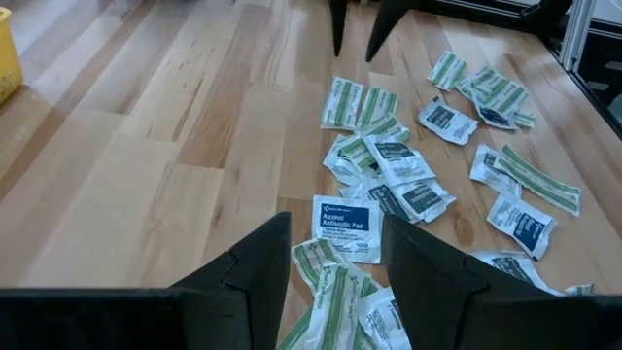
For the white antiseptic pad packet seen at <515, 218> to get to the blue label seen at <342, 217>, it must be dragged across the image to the left.
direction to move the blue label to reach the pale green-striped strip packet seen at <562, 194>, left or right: right
